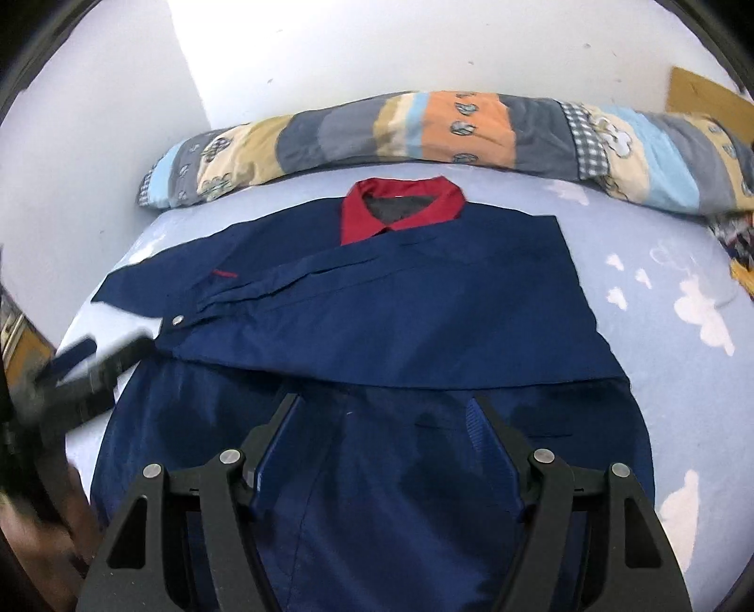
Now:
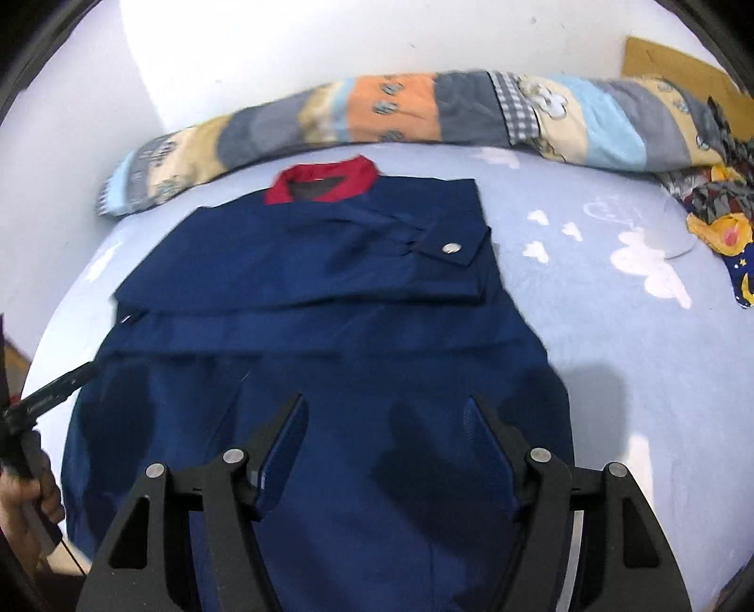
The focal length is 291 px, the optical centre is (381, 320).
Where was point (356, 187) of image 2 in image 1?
[444, 211]
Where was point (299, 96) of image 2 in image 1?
[366, 104]
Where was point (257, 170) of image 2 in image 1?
[320, 177]
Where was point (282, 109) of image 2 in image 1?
[349, 117]
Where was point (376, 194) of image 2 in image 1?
[466, 222]
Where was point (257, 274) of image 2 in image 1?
[345, 294]
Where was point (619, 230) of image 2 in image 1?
[680, 278]
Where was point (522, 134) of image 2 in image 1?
[592, 171]
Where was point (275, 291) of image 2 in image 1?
[371, 316]
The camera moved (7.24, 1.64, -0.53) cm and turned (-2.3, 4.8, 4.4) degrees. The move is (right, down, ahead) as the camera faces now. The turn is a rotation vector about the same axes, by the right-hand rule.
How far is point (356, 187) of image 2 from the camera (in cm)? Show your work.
Match in image 1: (444, 211)
Lens distortion: too large to triangulate
Depth ~ 35.0 cm
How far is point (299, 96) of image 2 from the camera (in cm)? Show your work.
Match in image 1: (366, 104)
Lens distortion: too large to triangulate
Depth ~ 45.2 cm
